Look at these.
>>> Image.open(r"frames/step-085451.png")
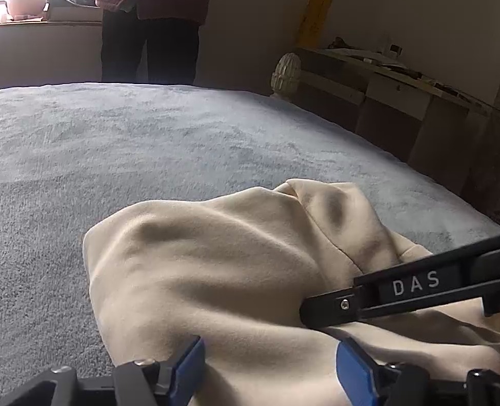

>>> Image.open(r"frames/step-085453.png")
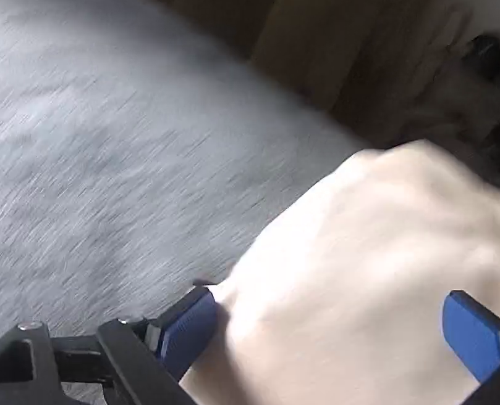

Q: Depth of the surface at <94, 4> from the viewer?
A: The image puts the surface at <94, 4> at a depth of 19.3 inches.
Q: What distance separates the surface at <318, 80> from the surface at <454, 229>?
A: distance from the surface at <318, 80> to the surface at <454, 229> is roughly 46.1 inches
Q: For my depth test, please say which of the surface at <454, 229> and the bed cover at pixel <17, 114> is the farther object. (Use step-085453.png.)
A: Comparing how far the surface at <454, 229> and the bed cover at pixel <17, 114> are from the camera, the farther is the bed cover at pixel <17, 114>.
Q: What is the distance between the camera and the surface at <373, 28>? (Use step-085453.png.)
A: In camera coordinates, the surface at <373, 28> has a depth of 45.8 inches.
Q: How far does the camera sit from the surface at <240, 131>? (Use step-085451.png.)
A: Judging by eye, the surface at <240, 131> is 25.5 inches from the camera.
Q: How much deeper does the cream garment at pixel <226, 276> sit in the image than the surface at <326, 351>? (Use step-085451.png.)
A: Relative to the camera, the cream garment at pixel <226, 276> is deeper than the surface at <326, 351> by 1.4 inches.
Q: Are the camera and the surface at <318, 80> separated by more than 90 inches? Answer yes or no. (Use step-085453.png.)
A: No.
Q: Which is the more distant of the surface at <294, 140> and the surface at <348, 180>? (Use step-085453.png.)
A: Out of the surface at <294, 140> and the surface at <348, 180>, the one further from the camera is the surface at <294, 140>.
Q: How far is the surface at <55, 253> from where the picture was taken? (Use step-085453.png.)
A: The z-distance from the camera to the surface at <55, 253> is 8.1 inches.
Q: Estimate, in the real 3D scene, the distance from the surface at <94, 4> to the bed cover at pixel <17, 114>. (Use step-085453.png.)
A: Going straight from the surface at <94, 4> to the bed cover at pixel <17, 114> covers 10.9 inches.
